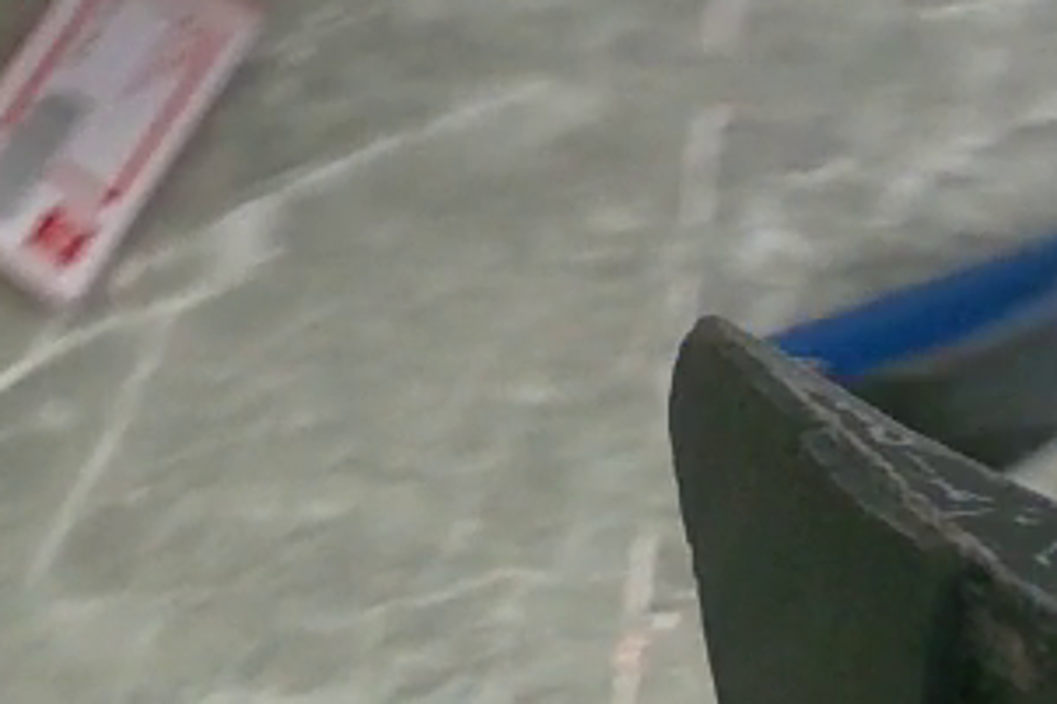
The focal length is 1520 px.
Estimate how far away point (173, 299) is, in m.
0.316
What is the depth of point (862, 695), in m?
0.096
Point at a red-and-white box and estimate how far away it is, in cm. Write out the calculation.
Location: (89, 113)
Endpoints: (12, 56), (169, 161)
Apparent span = √((169 − 12)² + (161 − 56)²) = 189 px
True span ≈ 3.7 cm
Distance from the camera = focal length × true span / apparent span = 1520 × 3.7 / 189 = 29.8 cm
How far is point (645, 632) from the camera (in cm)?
35.3
